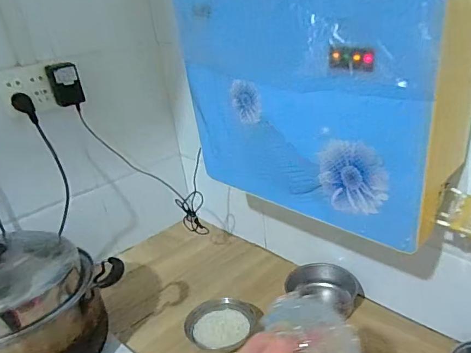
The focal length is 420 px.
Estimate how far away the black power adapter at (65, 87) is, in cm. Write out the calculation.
Edges: (58, 62), (72, 106)
Actual span ≈ 9.3 cm
Span in pixels = √((72 − 58)² + (106 − 62)²) = 46 px
Depth = focal length × actual span / span in pixels = 420 × 9.3 / 46 = 84.9 cm
